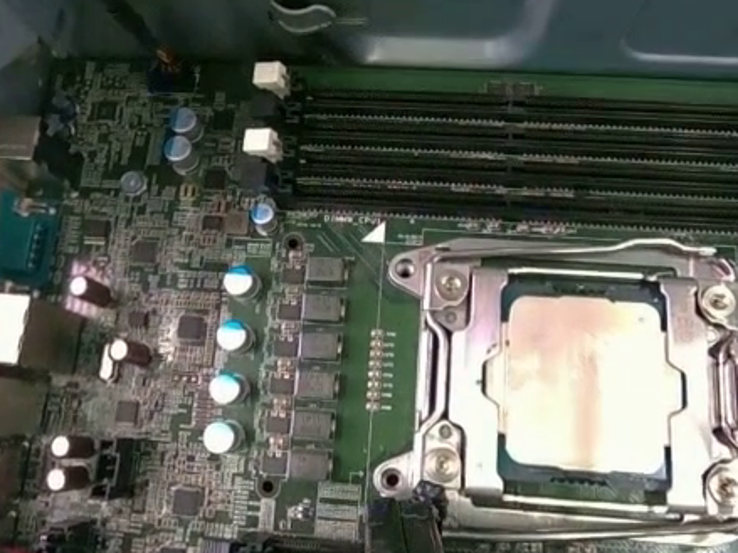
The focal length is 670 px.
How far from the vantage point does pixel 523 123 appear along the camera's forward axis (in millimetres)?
194

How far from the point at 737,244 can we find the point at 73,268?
189mm

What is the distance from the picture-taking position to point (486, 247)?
18.6cm

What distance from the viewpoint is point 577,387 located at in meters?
0.170

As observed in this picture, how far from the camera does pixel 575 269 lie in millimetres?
180

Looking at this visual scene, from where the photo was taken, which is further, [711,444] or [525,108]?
[525,108]

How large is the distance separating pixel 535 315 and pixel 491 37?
82mm

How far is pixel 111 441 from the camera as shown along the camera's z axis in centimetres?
17.3

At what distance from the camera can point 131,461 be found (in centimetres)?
17.8

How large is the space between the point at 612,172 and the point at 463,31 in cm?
5.9

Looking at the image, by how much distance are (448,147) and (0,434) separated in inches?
5.57

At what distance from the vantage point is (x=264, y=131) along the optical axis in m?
0.179

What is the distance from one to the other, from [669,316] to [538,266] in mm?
36

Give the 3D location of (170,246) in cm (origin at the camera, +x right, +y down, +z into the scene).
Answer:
(-5.8, -0.9, 19.3)

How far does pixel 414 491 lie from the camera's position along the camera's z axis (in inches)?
6.71

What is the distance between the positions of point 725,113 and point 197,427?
0.173 meters

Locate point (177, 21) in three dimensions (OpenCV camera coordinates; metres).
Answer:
(-0.055, -0.073, 0.188)

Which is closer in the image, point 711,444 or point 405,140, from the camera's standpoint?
point 711,444

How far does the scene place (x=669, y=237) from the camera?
18.4 cm

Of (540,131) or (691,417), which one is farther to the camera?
(540,131)

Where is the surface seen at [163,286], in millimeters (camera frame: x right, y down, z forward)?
(-59, 3, 190)
